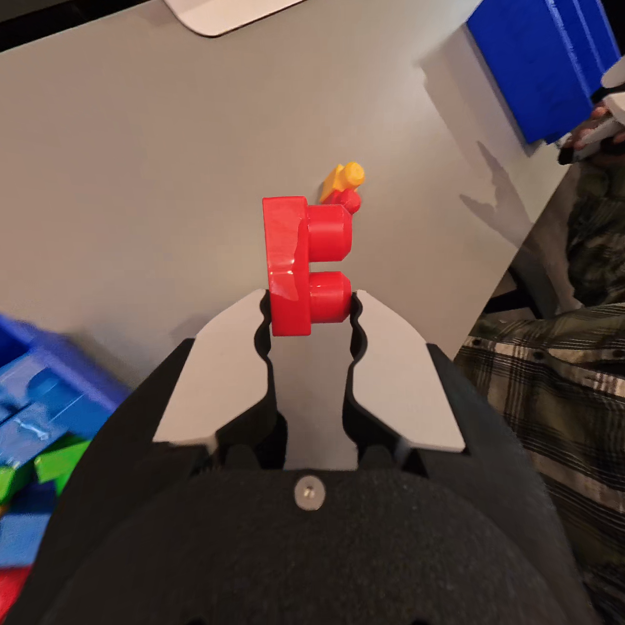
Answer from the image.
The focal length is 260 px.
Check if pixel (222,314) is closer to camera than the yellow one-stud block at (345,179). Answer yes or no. Yes.
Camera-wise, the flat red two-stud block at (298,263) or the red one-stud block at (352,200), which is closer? The closer one is the flat red two-stud block.
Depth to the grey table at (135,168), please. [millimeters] Maybe 256 millimeters.
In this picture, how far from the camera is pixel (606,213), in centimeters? 41.7 centimeters.
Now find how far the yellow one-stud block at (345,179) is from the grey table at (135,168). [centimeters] My estimate is 21.4 centimeters.
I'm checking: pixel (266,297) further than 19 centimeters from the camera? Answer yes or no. No.
